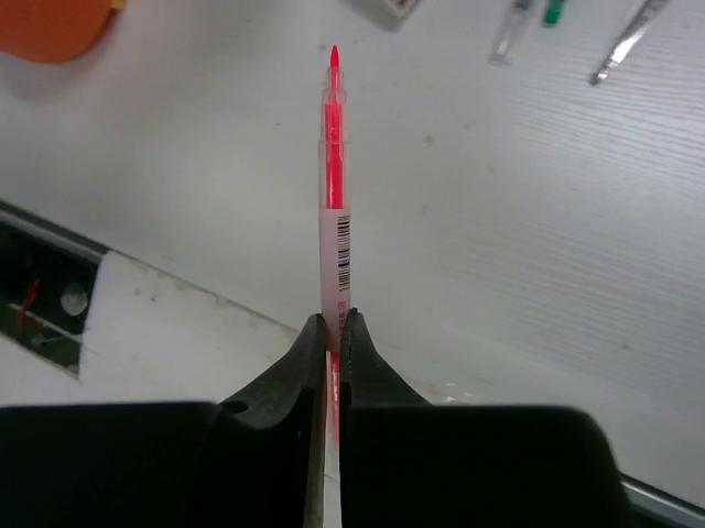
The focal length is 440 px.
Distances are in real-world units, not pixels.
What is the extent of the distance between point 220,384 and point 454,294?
202mm

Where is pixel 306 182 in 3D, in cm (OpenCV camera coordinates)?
(-3.6, -6.4, 32.6)

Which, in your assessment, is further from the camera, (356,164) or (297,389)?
(356,164)

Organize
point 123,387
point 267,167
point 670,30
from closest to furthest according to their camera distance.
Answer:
point 670,30, point 267,167, point 123,387

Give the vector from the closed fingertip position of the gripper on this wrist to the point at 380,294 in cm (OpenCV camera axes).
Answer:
(2.4, 0.0, 16.1)

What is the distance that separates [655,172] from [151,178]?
0.373 metres

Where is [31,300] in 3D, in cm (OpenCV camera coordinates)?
(-31.6, 3.3, 42.0)

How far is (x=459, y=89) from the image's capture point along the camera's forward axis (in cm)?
28.9

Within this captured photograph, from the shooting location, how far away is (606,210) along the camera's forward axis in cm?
26.2

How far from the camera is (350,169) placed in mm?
315

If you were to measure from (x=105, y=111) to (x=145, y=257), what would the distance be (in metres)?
0.140

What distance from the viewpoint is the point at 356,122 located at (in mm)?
313

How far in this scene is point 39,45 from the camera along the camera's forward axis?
347mm

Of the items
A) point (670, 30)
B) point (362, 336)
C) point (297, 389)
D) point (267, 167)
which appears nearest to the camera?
point (297, 389)

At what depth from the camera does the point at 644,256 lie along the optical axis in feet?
0.840

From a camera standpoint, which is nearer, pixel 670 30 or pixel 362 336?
pixel 362 336

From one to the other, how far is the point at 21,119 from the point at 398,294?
41.1cm

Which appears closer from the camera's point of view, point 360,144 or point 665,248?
point 665,248

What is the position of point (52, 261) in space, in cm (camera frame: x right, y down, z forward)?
(-28.7, -0.6, 41.0)

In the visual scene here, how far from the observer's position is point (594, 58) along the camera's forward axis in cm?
26.3

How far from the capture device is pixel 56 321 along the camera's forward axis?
0.413 metres

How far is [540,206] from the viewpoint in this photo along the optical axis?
0.275 meters

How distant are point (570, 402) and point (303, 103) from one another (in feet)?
0.905

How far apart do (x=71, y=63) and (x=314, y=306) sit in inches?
12.95

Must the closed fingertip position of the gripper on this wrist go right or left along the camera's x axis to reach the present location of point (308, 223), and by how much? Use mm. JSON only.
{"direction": "left", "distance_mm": 29}

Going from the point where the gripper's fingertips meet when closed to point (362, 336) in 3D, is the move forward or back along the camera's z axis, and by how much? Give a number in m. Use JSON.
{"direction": "back", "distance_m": 0.030}

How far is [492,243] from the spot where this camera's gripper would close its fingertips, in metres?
0.169
